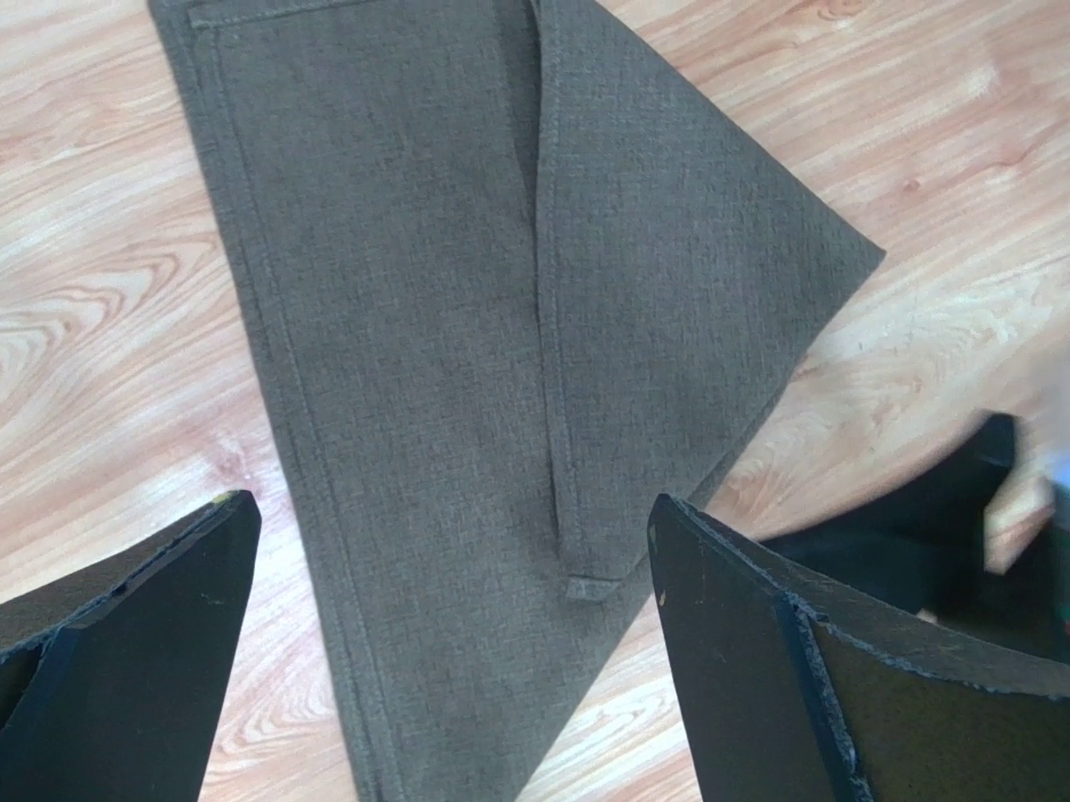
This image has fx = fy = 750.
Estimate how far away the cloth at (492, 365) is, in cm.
37.8
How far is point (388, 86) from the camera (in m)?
0.339
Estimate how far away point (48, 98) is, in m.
0.321
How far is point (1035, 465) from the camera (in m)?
0.401
